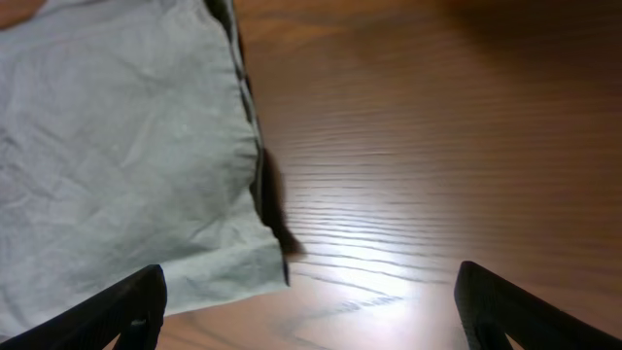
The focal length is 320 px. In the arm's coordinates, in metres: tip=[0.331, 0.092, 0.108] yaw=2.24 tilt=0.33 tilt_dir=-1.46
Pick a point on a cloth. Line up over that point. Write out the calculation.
Cloth: pixel (128, 135)
Going straight down, the gripper lands at: (361, 182)
Offset right in the picture ≈ -0.188 m
Offset up in the picture ≈ 0.024 m
Picture right, in the arm's axes = (cos(yaw), sin(yaw)) = (cos(2.24), sin(2.24)) = (-0.620, 0.784)
Picture up, in the arm's axes = (-sin(yaw), cos(yaw)) = (-0.784, -0.620)
Move = offset right × picture right + offset up × picture up = -0.188 × (-0.620, 0.784) + 0.024 × (-0.784, -0.620) = (0.098, -0.162) m
Goal = tip + move = (0.331, 0.092) + (0.098, -0.162) = (0.429, -0.070) m
Distance to move = √(0.098² + (-0.162)²) = 0.189 m
Lined up before the move (within 0.02 m)? 0.189 ≥ 0.02, so no
